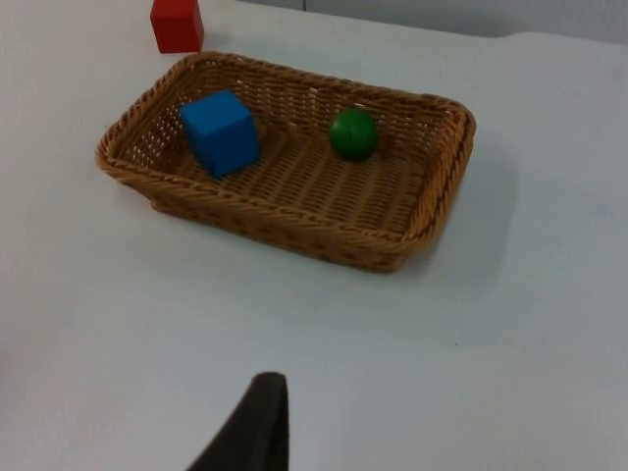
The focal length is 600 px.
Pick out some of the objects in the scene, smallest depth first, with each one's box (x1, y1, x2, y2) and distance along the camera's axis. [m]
brown wicker basket: [96, 52, 476, 272]; 0.505 m
blue cube: [181, 90, 260, 179]; 0.511 m
green ball: [330, 108, 378, 162]; 0.530 m
red block: [150, 0, 204, 53]; 0.684 m

